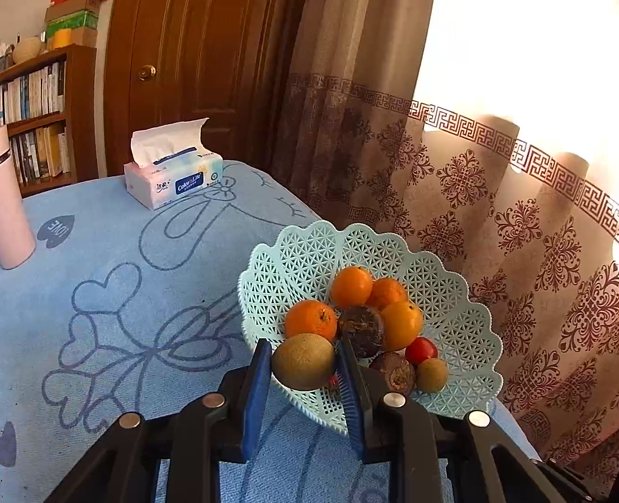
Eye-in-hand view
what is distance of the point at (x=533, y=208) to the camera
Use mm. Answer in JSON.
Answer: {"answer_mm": 396}
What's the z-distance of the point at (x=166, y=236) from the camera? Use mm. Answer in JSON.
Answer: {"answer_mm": 286}
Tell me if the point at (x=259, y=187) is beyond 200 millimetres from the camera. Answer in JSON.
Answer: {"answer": true}
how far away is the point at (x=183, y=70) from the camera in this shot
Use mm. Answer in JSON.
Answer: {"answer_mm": 904}
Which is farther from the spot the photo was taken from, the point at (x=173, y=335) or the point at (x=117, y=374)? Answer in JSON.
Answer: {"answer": "point at (x=173, y=335)"}
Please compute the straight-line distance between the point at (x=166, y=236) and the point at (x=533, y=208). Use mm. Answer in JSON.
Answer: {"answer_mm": 581}
